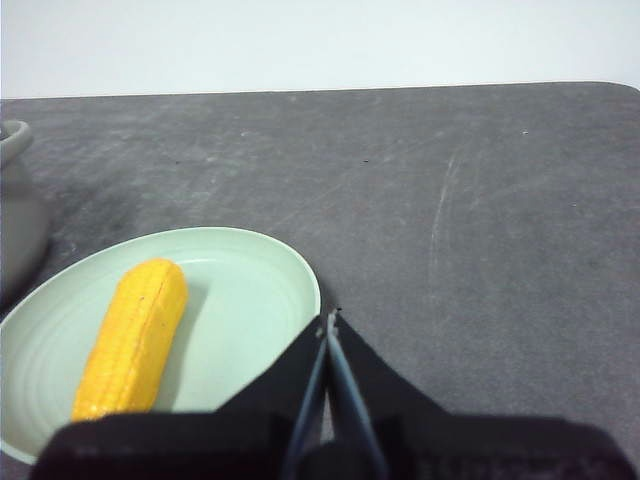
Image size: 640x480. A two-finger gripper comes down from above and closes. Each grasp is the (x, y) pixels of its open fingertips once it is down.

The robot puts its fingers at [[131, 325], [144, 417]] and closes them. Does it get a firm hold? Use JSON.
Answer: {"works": false, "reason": "too_narrow"}

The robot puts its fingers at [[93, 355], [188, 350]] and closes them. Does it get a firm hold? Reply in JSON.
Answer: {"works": true}

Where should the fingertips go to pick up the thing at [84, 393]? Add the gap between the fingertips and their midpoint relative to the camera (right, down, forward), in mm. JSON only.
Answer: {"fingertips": [[76, 354], [204, 354]], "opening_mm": 79, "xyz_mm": [-113, 70, 273]}

